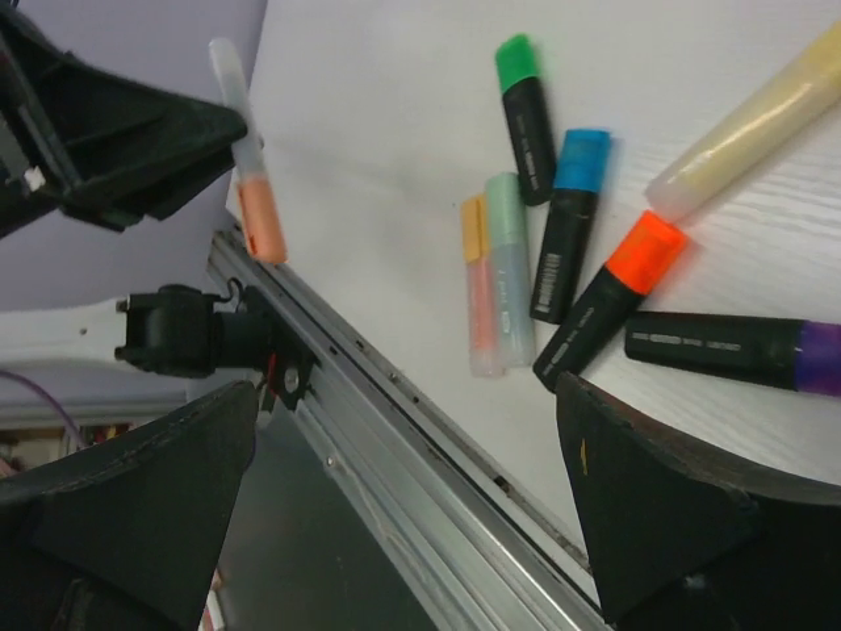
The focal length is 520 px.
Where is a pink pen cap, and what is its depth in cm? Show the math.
Position in the image: (486, 364)
Edge pixels: (474, 198), (487, 376)
Apparent size = sqrt((487 - 474)**2 + (376 - 198)**2) = 178 px
True size ~ 11.3 cm
Distance = focal length * true size / apparent size = 520 * 11.3 / 178 = 33.0 cm
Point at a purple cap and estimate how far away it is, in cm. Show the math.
Position in the image: (819, 351)
Edge pixels: (818, 322), (818, 393)
Apparent size = 393 - 322 = 71 px
True size ~ 2.6 cm
Distance = focal length * true size / apparent size = 520 * 2.6 / 71 = 19.0 cm
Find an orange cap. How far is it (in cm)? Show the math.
Position in the image: (647, 253)
Edge pixels: (624, 282), (668, 224)
Apparent size = sqrt((668 - 624)**2 + (282 - 224)**2) = 73 px
True size ~ 3.2 cm
Distance = focal length * true size / apparent size = 520 * 3.2 / 73 = 22.8 cm
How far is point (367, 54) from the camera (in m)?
0.473
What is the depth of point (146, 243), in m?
0.753
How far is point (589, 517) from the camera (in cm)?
11.8
